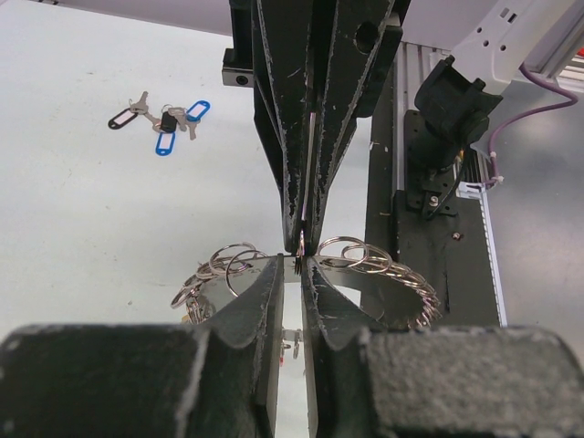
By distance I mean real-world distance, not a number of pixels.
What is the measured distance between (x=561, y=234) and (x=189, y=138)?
538 millimetres

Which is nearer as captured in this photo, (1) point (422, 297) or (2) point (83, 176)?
(1) point (422, 297)

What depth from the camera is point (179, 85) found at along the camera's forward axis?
58.0 cm

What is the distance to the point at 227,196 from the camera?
1.540 ft

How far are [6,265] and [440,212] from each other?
522mm

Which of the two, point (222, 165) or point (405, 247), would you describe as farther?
point (222, 165)

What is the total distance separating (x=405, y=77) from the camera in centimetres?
64.8

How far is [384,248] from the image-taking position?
0.46 meters

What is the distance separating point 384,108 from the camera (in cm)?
60.6

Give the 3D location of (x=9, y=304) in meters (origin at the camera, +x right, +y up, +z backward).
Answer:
(-0.301, -0.087, -0.372)

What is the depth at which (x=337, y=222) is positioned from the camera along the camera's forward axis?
1.528ft

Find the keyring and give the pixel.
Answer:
(370, 260)

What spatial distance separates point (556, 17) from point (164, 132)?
48.3 centimetres

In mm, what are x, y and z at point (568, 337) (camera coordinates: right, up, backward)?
(312, -132, -403)

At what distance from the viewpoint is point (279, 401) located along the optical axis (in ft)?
1.13

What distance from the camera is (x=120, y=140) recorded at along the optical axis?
1.659ft

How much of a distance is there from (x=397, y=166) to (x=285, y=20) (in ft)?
1.42

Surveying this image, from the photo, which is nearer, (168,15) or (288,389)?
(288,389)
